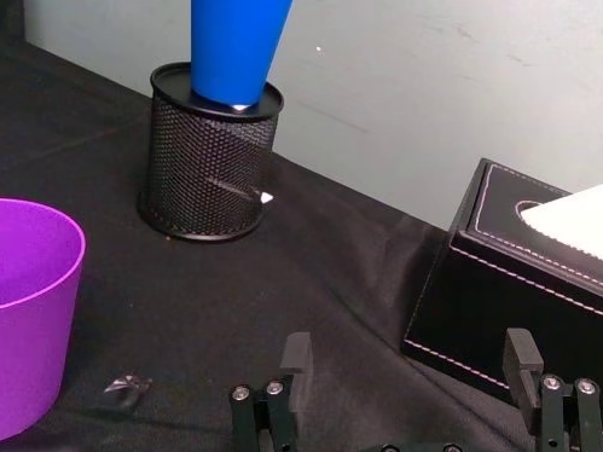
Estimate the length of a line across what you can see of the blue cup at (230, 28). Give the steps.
Real size: about 5.1 cm
Opposite edges: (191, 17), (277, 43)
Size in the image = sqrt((277 - 191)^2 + (43 - 17)^2) = 90 px
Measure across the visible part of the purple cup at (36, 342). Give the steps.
Real size: about 9.0 cm
Opposite edges: (36, 203), (36, 421)
Size in the image = 421 - 203 = 218 px
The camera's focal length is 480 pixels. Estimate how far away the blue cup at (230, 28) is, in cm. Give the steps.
Depth = focal length * real size / size in the image = 480 * 5.1 / 90 = 27.2 cm
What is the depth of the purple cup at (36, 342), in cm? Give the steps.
Depth = focal length * real size / size in the image = 480 * 9.0 / 218 = 19.8 cm
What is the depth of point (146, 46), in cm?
79.9
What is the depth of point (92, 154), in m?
0.372
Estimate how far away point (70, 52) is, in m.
0.861
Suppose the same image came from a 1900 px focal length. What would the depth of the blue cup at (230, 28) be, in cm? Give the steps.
Depth = focal length * real size / size in the image = 1900 * 5.1 / 90 = 107.7 cm
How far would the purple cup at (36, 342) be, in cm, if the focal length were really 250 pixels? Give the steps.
Depth = focal length * real size / size in the image = 250 * 9.0 / 218 = 10.3 cm
